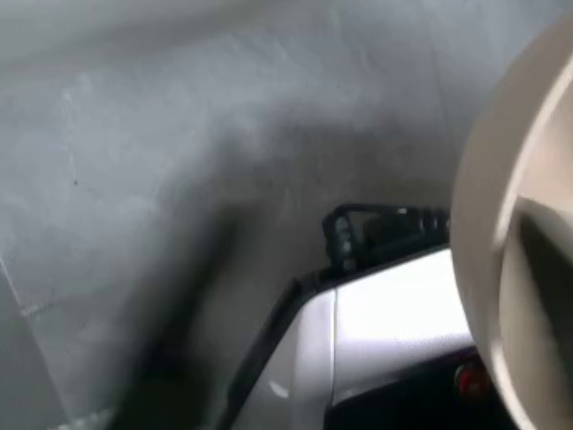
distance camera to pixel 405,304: 0.41 metres
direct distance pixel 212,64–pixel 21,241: 0.30 metres
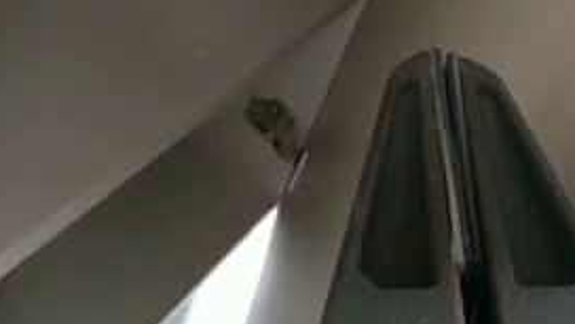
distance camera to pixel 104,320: 0.60 metres
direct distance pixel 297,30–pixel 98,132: 0.16 metres
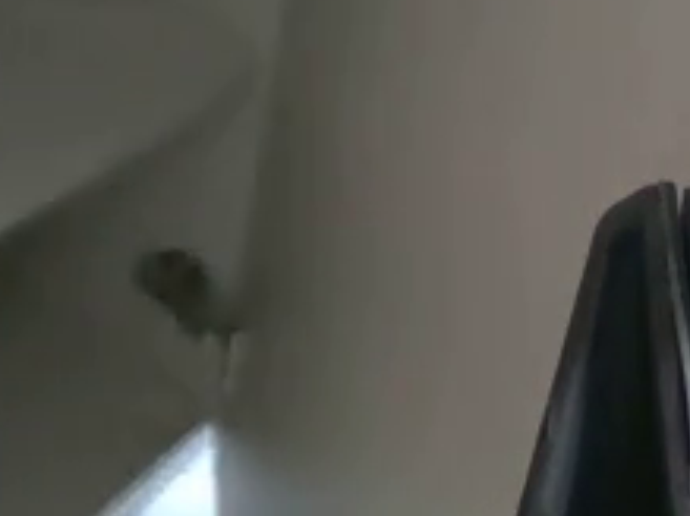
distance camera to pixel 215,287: 0.64 metres
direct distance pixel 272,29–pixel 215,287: 0.17 metres
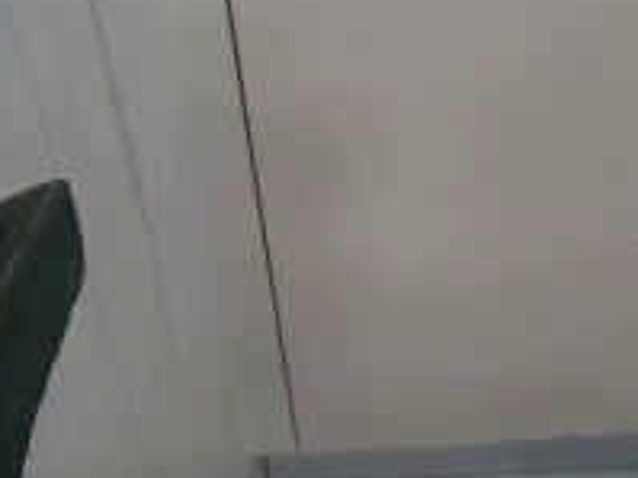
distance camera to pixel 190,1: 0.53 metres
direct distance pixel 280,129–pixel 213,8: 0.08 metres
